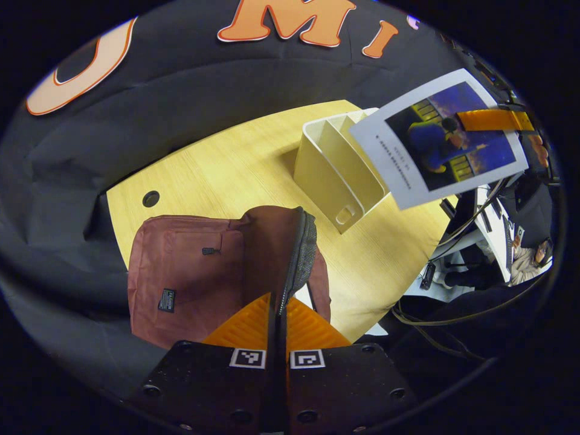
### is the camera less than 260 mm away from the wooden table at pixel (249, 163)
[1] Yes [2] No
2

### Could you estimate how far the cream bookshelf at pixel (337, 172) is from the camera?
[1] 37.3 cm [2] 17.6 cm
1

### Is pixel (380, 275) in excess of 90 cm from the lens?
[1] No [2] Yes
1

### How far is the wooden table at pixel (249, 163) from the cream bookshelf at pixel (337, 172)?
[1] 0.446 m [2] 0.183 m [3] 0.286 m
3

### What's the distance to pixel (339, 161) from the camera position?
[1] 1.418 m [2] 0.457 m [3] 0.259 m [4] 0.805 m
2

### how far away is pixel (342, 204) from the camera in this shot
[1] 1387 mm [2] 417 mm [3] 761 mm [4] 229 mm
2

